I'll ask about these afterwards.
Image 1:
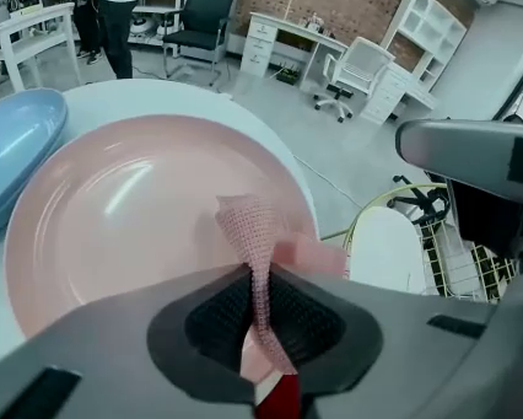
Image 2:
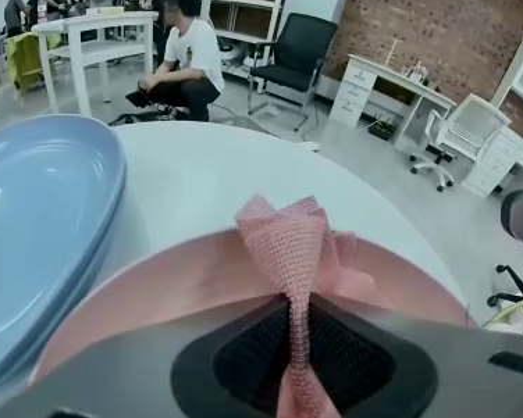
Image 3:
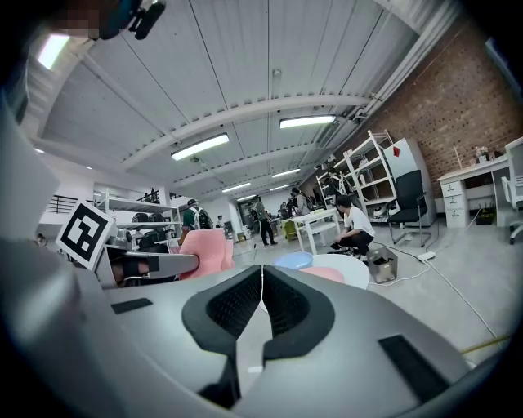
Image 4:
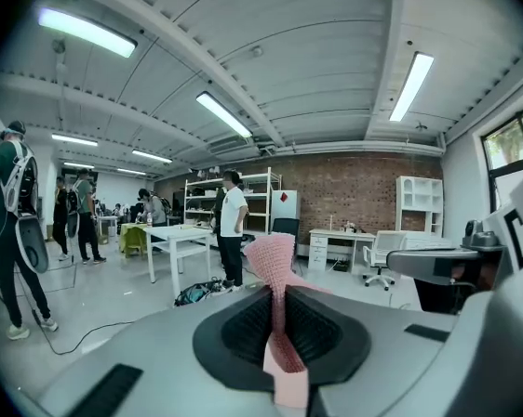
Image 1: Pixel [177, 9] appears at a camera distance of 4.0 feet.
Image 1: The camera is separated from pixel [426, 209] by 3.9 feet.
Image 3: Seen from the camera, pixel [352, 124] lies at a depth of 7.8 feet.
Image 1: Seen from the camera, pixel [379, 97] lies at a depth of 6.0 feet.
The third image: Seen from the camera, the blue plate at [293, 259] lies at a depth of 2.3 feet.
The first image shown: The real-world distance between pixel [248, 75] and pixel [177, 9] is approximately 3.9 feet.
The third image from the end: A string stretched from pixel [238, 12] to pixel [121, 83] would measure 5.8 feet.
